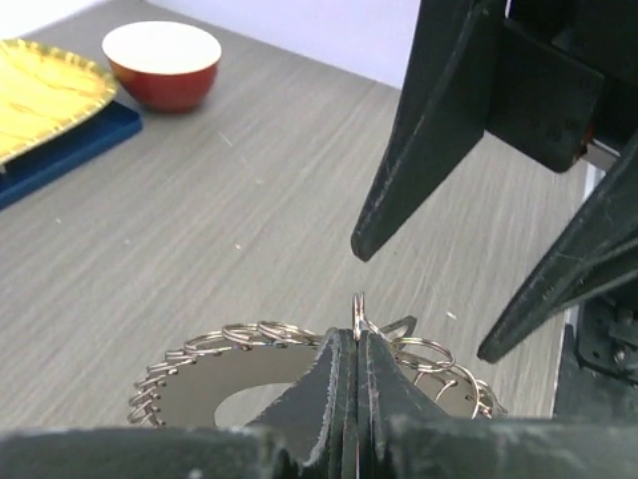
narrower than 5.8 cm, the red bowl at 137,53? Yes or no? -> no
